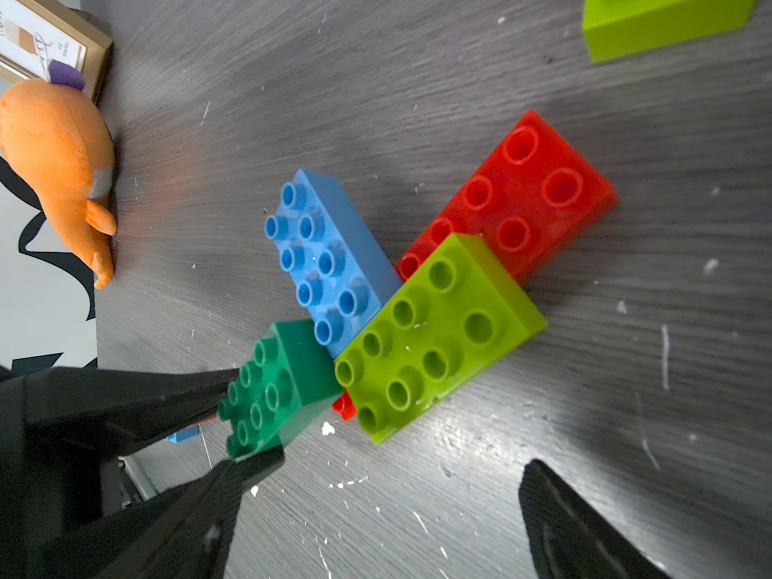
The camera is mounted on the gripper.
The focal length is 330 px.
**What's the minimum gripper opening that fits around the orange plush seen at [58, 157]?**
4.3 inches

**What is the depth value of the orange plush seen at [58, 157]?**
14.8 inches

